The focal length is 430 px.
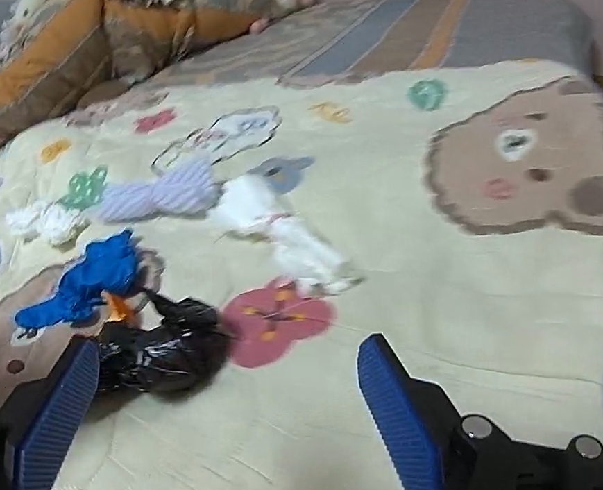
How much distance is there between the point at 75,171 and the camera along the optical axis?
0.551m

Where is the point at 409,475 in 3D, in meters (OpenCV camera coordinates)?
(0.027, 0.053, 0.086)

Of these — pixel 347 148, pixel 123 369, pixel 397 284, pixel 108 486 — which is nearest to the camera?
pixel 108 486

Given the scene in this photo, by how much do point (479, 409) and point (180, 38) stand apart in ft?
4.448

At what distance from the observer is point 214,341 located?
26.8cm

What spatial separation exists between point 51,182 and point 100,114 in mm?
267

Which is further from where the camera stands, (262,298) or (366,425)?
(262,298)

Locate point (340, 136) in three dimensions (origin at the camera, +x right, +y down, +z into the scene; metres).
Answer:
(0.047, -0.124, 0.479)

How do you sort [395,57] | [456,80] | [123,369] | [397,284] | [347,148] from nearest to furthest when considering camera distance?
[123,369]
[397,284]
[347,148]
[456,80]
[395,57]

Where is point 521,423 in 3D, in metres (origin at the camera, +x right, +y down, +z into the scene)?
(0.120, 0.093, 0.190)

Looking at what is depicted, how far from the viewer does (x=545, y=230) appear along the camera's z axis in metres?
0.267

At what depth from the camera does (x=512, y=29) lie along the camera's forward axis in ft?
2.778

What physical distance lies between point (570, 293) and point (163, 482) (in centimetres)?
26.4

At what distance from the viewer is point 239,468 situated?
0.207 m

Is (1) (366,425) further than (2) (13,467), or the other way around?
(1) (366,425)

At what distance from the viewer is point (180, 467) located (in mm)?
209

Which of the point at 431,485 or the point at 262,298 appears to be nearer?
the point at 431,485

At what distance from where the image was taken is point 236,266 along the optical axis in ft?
1.128

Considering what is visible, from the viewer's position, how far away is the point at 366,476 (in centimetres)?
19.4

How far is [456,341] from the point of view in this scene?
0.240 meters

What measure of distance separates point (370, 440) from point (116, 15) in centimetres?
133.9

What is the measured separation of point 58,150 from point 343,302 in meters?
0.561

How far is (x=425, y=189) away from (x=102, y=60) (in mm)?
1189
